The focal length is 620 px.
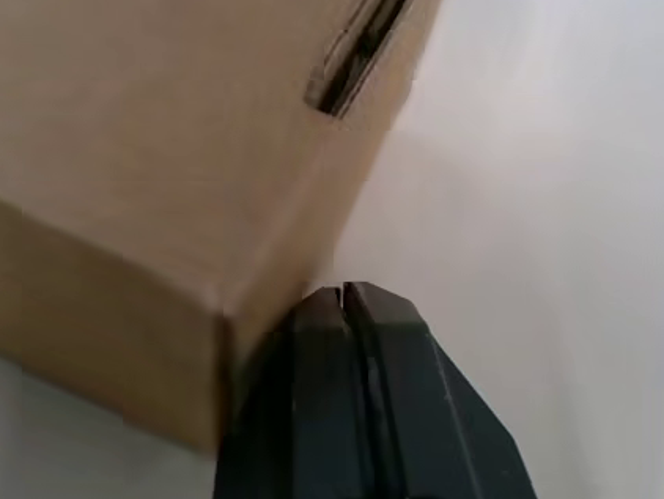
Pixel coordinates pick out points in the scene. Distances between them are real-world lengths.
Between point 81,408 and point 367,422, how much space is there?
0.180 ft

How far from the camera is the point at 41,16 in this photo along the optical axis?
0.065 metres

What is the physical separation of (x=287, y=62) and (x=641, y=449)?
3.84 inches

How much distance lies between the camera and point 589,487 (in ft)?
0.362

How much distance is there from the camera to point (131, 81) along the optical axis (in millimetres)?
63

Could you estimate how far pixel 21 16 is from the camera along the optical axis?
0.065 m

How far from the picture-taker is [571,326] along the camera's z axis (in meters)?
0.127

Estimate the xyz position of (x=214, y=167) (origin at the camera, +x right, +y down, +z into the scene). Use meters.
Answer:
(-0.011, -0.008, 0.060)

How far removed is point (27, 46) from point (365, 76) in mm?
37

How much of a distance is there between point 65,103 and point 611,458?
0.108 m

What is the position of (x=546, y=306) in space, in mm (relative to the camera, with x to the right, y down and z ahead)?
(44, 12, 128)

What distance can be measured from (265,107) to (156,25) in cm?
1.6

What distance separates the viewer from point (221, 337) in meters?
0.062

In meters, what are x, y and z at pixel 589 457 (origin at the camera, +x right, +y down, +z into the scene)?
(0.047, 0.038, 0.113)

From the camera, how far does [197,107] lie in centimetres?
6.3

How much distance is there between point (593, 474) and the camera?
0.112m

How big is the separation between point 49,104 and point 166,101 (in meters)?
0.011

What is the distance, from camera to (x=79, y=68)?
0.205 feet
